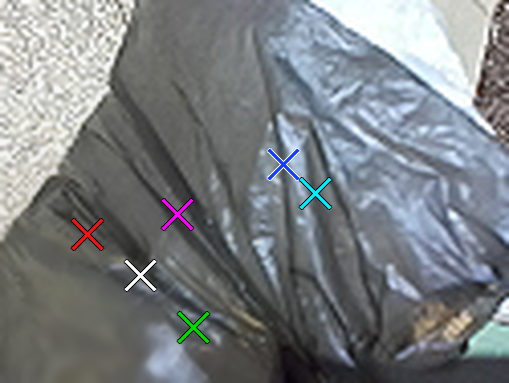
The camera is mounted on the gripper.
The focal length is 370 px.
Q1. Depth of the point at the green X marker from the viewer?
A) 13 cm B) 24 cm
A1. A

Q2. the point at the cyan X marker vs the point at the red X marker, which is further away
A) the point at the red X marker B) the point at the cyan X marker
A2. A

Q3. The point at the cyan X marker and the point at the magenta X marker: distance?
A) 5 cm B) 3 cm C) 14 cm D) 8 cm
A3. A

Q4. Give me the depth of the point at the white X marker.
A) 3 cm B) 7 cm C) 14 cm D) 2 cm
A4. C

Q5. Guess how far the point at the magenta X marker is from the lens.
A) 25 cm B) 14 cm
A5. B

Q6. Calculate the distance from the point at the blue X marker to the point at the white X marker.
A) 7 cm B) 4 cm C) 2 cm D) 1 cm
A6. A

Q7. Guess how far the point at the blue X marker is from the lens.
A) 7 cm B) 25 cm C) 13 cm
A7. C

